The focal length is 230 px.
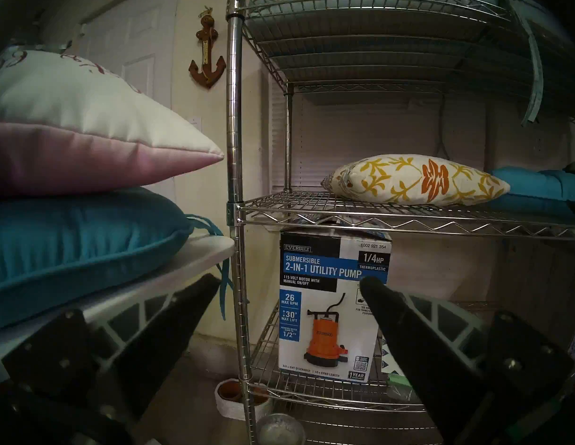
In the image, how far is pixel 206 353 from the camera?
109.8cm

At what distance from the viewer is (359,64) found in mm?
563

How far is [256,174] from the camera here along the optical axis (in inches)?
35.65

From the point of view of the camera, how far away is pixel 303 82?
70.7 cm

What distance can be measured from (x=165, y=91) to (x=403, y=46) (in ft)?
3.17

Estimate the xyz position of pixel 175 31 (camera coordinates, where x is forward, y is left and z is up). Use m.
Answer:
(0.868, 0.501, 0.856)

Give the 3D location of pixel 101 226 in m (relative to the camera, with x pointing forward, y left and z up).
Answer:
(0.168, 0.150, -0.003)

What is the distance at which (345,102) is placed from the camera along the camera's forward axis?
2.772 ft

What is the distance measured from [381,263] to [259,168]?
640 millimetres

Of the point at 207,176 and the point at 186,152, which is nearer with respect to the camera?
the point at 186,152

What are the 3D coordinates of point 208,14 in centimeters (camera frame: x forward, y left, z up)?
(79.7, 32.4, 85.3)

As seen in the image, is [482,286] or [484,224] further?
[482,286]

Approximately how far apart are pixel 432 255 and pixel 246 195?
2.471ft

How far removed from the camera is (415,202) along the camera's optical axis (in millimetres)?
425

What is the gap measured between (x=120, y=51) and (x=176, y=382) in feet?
5.71

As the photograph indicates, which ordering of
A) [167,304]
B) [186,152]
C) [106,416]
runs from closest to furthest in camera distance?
1. [106,416]
2. [167,304]
3. [186,152]

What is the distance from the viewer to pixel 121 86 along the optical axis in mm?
169

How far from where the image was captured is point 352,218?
0.36 metres

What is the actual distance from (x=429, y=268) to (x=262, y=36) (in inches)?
35.69

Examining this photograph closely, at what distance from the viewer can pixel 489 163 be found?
2.478 ft

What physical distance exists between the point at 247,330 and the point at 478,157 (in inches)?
38.57

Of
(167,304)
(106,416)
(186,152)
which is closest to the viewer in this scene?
(106,416)

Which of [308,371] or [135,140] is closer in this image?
[135,140]
